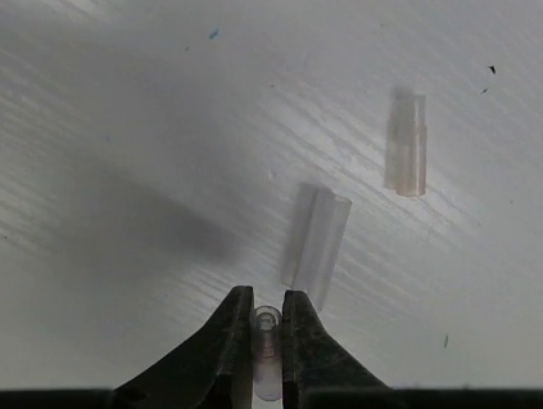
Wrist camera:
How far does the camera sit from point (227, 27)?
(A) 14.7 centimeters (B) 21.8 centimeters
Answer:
A
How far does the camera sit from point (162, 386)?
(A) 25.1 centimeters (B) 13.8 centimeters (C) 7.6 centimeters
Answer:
C
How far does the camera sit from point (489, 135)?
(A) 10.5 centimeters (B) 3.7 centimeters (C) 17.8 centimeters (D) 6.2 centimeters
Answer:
C
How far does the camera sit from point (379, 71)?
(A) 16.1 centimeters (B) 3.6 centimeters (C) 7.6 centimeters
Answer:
A
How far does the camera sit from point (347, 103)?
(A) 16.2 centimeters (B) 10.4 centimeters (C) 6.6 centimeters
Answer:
A
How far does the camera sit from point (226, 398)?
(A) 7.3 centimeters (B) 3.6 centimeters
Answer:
A
